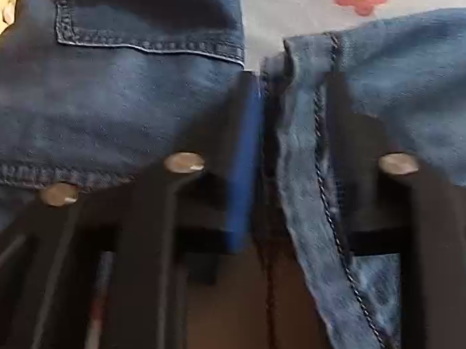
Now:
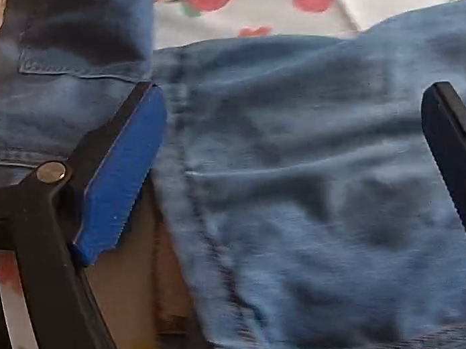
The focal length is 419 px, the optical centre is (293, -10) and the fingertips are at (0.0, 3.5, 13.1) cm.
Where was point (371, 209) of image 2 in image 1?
out of view
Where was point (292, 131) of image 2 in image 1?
[456, 142]
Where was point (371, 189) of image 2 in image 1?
out of view
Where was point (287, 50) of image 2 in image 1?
[450, 33]
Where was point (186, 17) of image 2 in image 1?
out of view
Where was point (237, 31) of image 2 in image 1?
out of view
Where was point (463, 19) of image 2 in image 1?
out of view
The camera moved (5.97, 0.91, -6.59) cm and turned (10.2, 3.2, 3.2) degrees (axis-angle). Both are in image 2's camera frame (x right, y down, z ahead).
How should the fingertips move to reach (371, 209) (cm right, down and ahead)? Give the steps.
Same point in image 1: out of view, so can't triangulate
Depth ~ 17.9 cm
Right of the camera ~ 3.7 cm
Down from the camera ~ 10.5 cm
From the fingertips = (right, down, depth) - fingertips = (3.7, 10.5, 17.9) - (0.0, 3.5, 13.1) = (3.7, 7.0, 4.8) cm
Between the fingers? no
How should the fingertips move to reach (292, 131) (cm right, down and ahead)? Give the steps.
Same point in image 1: (456, 142)
Lens distortion: too large to triangulate
Depth ~ 20.3 cm
Right of the camera ~ -0.1 cm
Down from the camera ~ 7.1 cm
From the fingertips = (right, down, depth) - fingertips = (-0.1, 7.1, 20.3) - (0.0, 3.5, 13.1) = (-0.1, 3.6, 7.2) cm
Between the fingers? no
